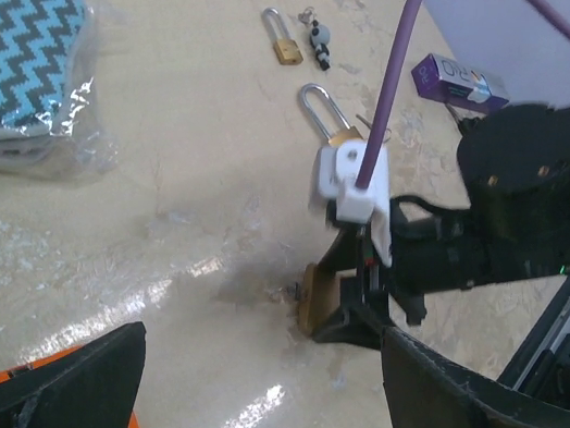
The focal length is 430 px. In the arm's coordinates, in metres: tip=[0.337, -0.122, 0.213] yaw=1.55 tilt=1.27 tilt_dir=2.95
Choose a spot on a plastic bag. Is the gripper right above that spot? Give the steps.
Plastic bag: pixel (12, 108)
Where the gripper would land: (138, 387)
Offset right in the image ≈ -0.112 m
Offset up in the image ≈ 0.159 m
Image right, in the arm's axes = (cos(yaw), sin(yaw)) = (cos(1.55), sin(1.55)) = (0.021, 1.000)
Image up, in the arm's axes = (-sin(yaw), cos(yaw)) = (-1.000, 0.021)
Move = offset right · image right + offset up · image up = -0.112 · (0.021, 1.000) + 0.159 · (-1.000, 0.021) = (-0.161, -0.109) m
Goal = tip + move = (0.337, -0.122) + (-0.161, -0.109) = (0.176, -0.231) m
Distance to move = √((-0.161)² + (-0.109)²) = 0.194 m
Lined up (within 0.02 m)? 0.194 ≥ 0.02, so no
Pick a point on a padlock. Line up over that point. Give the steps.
Padlock: pixel (285, 48)
Where the gripper would land: (138, 387)
Offset right in the image ≈ 0.113 m
Offset up in the image ≈ 0.383 m
Image right, in the arm's axes = (cos(yaw), sin(yaw)) = (cos(1.55), sin(1.55)) = (0.021, 1.000)
Image up, in the arm's axes = (-sin(yaw), cos(yaw)) = (-1.000, 0.021)
Move = offset right · image right + offset up · image up = 0.113 · (0.021, 1.000) + 0.383 · (-1.000, 0.021) = (-0.381, 0.121) m
Goal = tip + move = (0.337, -0.122) + (-0.381, 0.121) = (-0.044, -0.001) m
Distance to move = √((-0.381)² + 0.121²) = 0.400 m
Lined up already (within 0.02 m)? 0.400 ≥ 0.02, so no
